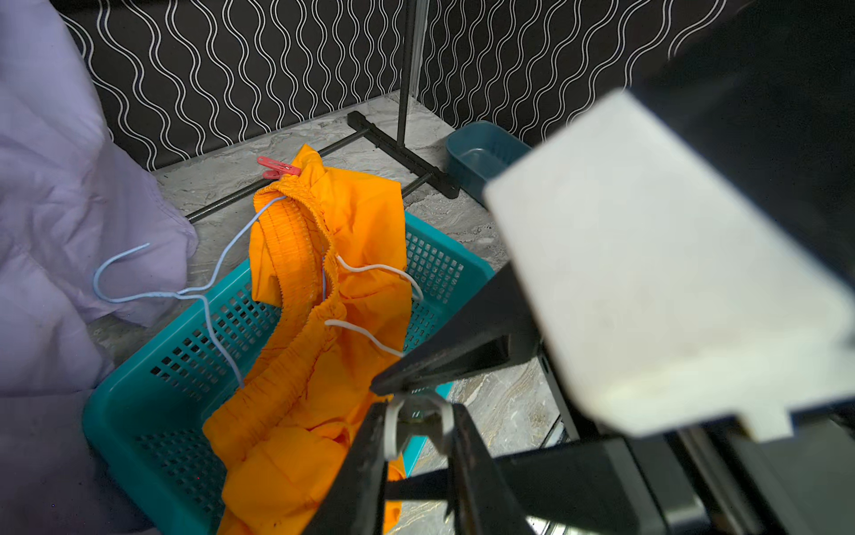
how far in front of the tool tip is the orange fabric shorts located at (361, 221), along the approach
approximately 30.3 cm
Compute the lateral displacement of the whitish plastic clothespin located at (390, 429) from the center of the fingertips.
left 0.9 cm
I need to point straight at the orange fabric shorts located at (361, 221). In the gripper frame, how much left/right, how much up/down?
left 7.8 cm, then down 5.2 cm
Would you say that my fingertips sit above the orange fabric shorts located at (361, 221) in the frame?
no
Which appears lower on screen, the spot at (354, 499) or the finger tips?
the spot at (354, 499)
